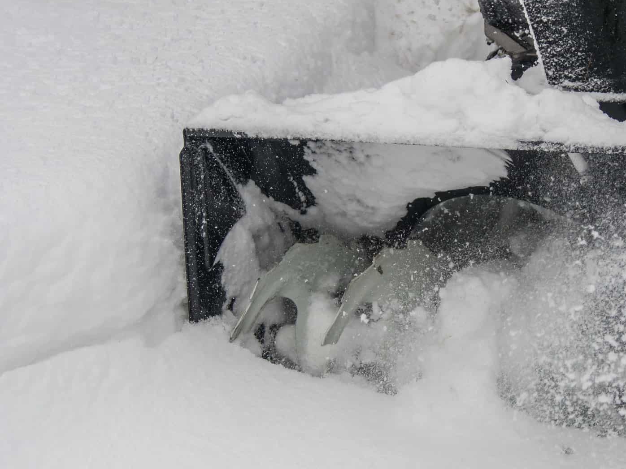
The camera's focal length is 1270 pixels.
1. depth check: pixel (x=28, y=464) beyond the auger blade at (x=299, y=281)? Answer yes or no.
no
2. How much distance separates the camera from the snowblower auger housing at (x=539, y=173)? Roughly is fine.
about 146 cm
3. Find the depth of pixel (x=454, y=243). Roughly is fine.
about 151 cm
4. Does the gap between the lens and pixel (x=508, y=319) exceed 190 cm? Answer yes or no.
no
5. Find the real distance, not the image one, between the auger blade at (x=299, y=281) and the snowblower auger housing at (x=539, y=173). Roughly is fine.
about 31 cm
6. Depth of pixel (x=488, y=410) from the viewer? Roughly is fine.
about 139 cm
